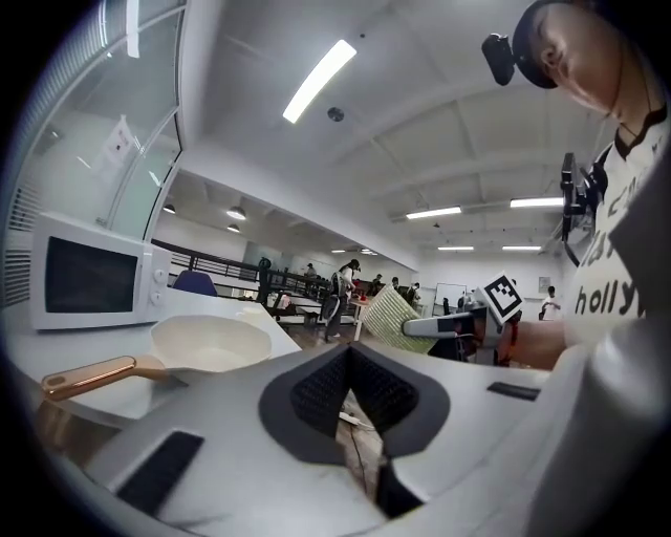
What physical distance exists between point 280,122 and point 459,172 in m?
3.731

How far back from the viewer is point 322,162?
3229 mm

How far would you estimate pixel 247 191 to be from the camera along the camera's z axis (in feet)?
8.059

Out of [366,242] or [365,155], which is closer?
[365,155]

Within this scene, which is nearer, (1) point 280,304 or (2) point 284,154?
(1) point 280,304

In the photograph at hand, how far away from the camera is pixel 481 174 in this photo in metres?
2.447

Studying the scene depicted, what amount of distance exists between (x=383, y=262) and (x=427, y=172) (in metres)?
3.487

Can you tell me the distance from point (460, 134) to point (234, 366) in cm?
389.5

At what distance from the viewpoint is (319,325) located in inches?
123.22

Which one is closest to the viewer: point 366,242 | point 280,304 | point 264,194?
point 280,304

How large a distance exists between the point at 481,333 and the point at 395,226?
5.495m

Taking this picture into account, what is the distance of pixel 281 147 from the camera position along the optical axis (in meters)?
2.697

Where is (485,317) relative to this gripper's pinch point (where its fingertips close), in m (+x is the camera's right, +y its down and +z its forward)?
(0.184, 0.021, 0.056)

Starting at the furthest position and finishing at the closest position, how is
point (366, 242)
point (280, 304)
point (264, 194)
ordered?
point (366, 242), point (264, 194), point (280, 304)

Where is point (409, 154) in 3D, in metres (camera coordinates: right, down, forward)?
(1.321, -2.248, 2.749)

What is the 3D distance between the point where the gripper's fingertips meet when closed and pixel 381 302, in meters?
0.139

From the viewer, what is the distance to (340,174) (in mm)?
3695

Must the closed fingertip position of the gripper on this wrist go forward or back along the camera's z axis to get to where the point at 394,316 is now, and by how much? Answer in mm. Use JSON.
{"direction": "forward", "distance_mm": 118}

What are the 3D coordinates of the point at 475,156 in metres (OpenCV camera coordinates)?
(2.569, -2.109, 2.213)

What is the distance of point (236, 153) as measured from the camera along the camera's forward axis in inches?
86.40

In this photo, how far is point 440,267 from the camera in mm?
5779

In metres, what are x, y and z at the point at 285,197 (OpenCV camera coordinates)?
(-1.209, -1.333, 2.947)

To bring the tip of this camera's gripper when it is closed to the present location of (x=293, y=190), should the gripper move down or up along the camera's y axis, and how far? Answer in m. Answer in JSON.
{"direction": "up", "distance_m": 1.583}

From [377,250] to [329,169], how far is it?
2.677 metres

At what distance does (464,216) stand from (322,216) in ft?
12.755

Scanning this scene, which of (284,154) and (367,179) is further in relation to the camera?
(367,179)

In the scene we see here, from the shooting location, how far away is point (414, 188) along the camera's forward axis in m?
3.498
